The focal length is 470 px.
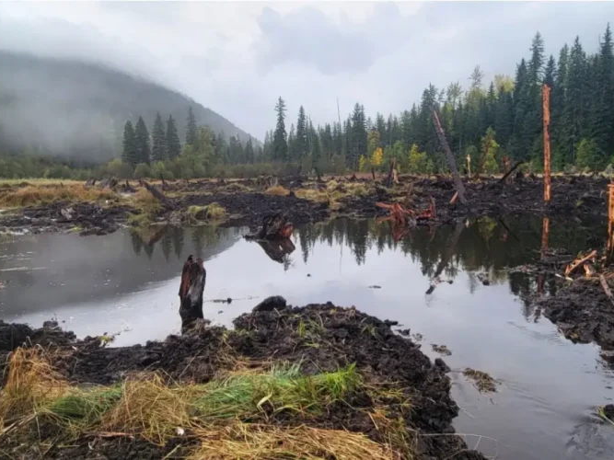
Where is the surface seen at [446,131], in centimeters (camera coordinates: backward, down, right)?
(-7557, -1597, 2259)

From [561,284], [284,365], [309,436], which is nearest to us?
[309,436]

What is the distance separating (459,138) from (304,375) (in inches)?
2973

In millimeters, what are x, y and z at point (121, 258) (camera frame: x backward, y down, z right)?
(-13998, 861, -5489)

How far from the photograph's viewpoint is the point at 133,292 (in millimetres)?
10190

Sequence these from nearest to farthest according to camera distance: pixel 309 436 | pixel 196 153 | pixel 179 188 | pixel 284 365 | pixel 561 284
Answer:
pixel 309 436, pixel 284 365, pixel 561 284, pixel 179 188, pixel 196 153

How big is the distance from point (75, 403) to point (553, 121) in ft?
238

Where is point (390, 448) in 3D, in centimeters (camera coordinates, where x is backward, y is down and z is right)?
(-356, 166, 64)

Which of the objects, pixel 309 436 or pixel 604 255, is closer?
pixel 309 436

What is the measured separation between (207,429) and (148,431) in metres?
0.44

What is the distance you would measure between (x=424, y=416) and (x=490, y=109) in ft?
258

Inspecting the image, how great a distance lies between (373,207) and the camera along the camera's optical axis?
25.9 metres

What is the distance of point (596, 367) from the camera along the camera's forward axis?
601 centimetres

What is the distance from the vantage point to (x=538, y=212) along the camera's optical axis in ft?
76.4

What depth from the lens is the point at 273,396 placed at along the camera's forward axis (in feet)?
13.3

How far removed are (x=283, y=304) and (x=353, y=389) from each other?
368 cm

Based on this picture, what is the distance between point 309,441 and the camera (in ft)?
11.2

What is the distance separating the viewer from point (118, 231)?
790 inches

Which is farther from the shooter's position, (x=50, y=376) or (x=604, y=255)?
(x=604, y=255)

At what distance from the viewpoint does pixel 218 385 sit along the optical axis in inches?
176

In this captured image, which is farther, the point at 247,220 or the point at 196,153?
the point at 196,153

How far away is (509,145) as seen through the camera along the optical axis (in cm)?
6650

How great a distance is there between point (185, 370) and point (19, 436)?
1.74m
